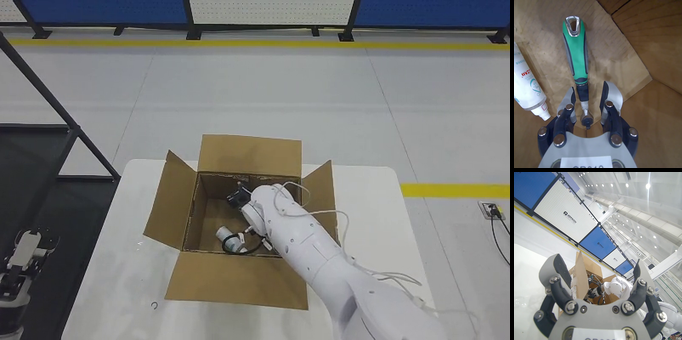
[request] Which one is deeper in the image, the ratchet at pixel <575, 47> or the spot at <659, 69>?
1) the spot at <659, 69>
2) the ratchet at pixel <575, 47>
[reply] 1
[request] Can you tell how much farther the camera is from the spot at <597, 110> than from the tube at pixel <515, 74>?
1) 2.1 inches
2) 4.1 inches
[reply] 2
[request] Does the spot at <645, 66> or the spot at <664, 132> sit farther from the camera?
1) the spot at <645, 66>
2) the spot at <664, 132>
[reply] 1
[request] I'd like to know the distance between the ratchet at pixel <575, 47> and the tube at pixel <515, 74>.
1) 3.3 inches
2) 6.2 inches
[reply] 1
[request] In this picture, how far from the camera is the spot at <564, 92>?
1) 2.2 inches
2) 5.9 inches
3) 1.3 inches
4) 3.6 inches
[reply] 2
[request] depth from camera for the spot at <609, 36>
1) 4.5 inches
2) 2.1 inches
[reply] 1
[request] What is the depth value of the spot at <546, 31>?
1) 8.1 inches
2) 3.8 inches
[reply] 2
